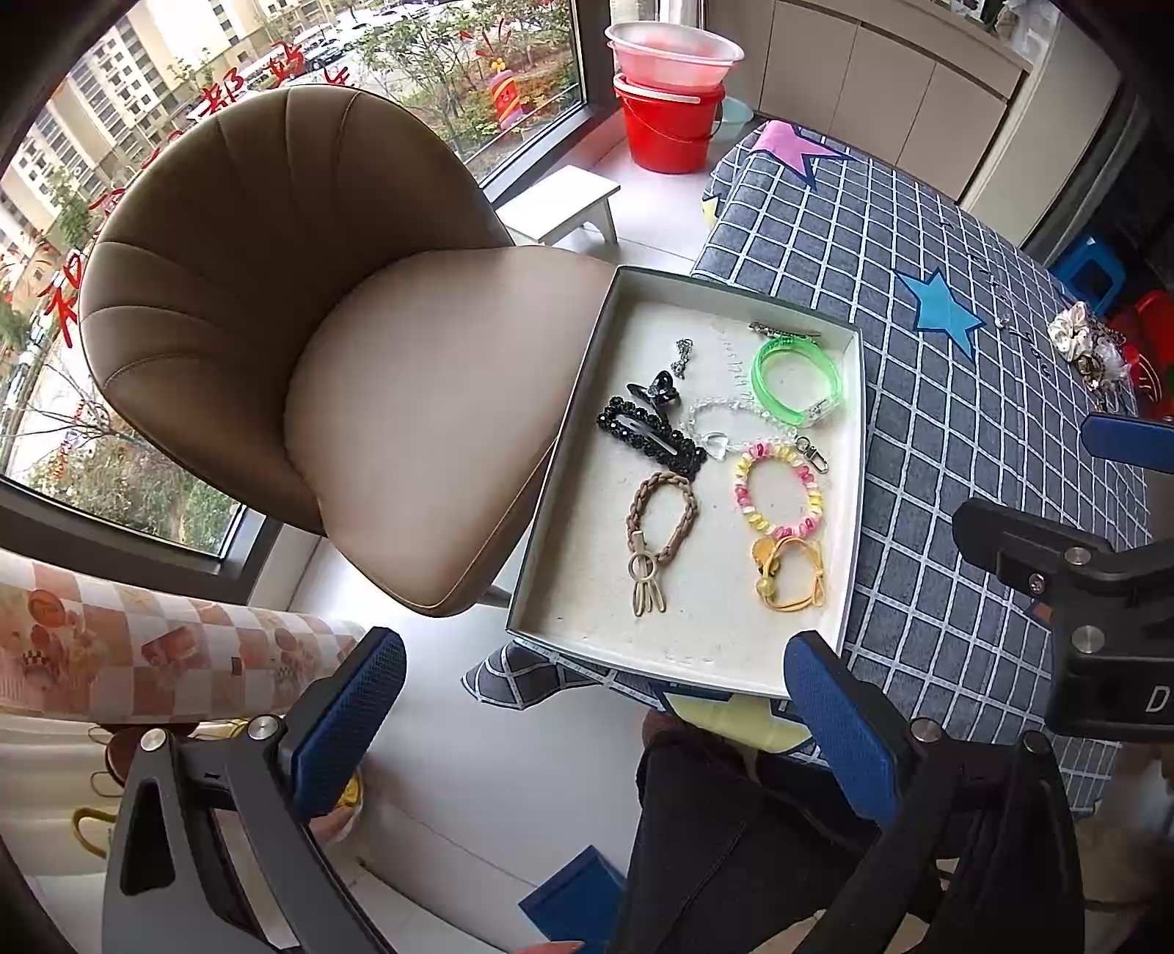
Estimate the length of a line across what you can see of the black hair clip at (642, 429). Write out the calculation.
Actual size ≈ 8.1 cm
Endpoints: (605, 407), (700, 464)
Size in pixels = √((700 − 605)² + (464 − 407)²) = 111 px
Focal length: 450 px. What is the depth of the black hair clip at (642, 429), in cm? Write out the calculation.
Depth = focal length × actual size / size in pixels = 450 × 8.1 / 111 = 32.8 cm
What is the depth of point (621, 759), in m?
0.774
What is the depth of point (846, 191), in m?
0.405
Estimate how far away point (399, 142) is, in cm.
39.8
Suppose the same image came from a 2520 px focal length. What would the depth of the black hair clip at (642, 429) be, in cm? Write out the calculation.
Depth = focal length × actual size / size in pixels = 2520 × 8.1 / 111 = 183.9 cm
